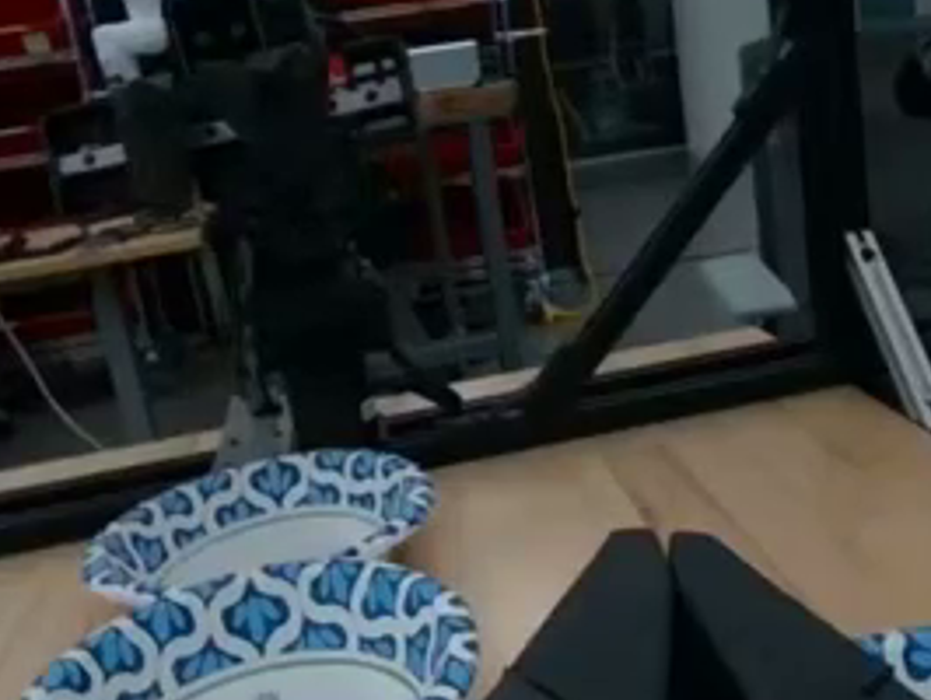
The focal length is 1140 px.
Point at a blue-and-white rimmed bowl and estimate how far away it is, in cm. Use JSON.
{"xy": [313, 505], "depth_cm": 66.2}
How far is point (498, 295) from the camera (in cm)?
312.9
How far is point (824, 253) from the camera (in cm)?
78.6
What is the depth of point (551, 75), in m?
4.025
